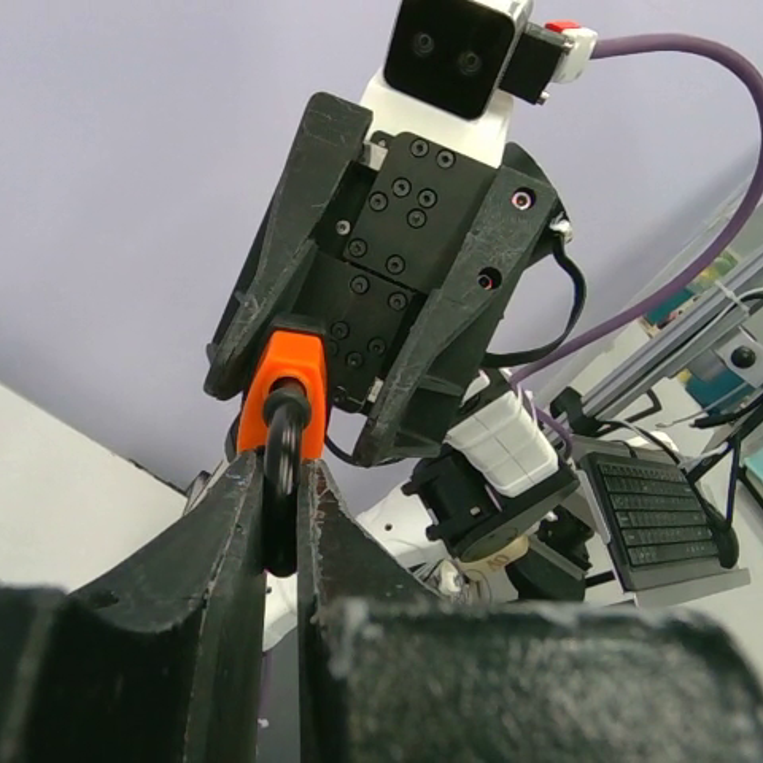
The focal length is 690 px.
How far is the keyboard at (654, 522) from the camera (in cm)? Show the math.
Actual size ≈ 14.0 cm
Endpoints: (633, 458), (674, 580)
Apparent size = sqrt((674 - 633)^2 + (580 - 458)^2) = 129 px
Distance from the camera = focal length * actual size / apparent size = 690 * 14.0 / 129 = 74.9 cm
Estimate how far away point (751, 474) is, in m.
2.509
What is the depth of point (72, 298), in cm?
82.1
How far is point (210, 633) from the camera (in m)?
0.064
